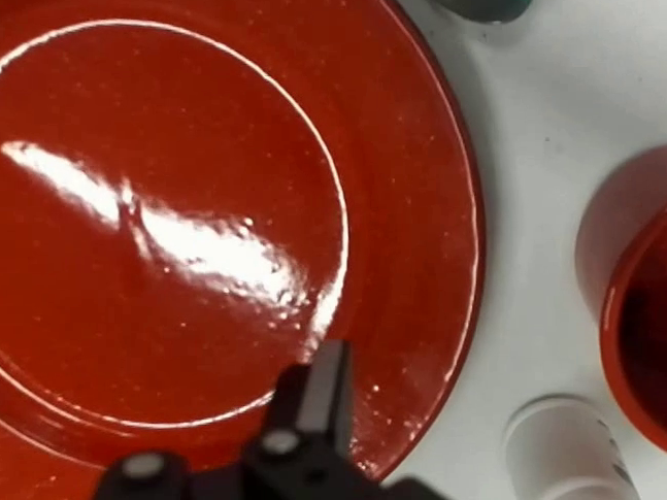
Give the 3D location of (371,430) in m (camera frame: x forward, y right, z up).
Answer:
(0.285, 0.015, -0.069)

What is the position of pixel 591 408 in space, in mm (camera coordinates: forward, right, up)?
(284, 100, -62)

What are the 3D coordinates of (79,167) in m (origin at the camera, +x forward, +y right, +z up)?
(0.292, -0.093, 0.030)

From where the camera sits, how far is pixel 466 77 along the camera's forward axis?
26.0cm

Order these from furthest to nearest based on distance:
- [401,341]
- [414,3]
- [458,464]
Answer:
[458,464]
[401,341]
[414,3]

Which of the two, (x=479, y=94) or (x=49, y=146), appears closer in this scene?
(x=479, y=94)

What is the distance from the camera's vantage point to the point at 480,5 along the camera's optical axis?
0.237 metres

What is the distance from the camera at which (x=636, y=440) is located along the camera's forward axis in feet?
0.937

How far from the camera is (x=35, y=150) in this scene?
0.961ft

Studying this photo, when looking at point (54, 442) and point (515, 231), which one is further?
point (54, 442)

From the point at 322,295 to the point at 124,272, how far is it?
7.7cm

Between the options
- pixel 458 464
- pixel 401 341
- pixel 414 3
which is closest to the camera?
pixel 414 3

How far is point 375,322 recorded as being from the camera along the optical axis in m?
0.280

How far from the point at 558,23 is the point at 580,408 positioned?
0.141 m

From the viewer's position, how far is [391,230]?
0.269m

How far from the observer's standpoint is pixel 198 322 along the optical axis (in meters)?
0.300

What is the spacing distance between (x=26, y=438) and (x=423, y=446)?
0.525ft

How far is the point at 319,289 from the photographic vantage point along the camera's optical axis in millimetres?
289

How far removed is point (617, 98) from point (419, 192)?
0.075 meters

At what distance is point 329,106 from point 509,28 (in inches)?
2.63

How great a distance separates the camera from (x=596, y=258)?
227 millimetres

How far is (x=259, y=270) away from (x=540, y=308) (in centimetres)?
10.8

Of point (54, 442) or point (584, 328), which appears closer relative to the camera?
point (584, 328)
